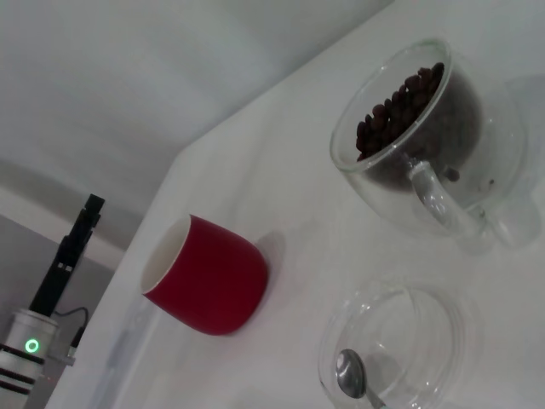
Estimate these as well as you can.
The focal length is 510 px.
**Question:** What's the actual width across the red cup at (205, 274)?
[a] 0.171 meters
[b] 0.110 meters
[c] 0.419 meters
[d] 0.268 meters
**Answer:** b

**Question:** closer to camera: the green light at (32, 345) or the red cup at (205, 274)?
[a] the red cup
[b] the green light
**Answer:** a

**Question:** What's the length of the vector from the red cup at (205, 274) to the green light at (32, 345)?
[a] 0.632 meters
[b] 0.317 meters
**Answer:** b

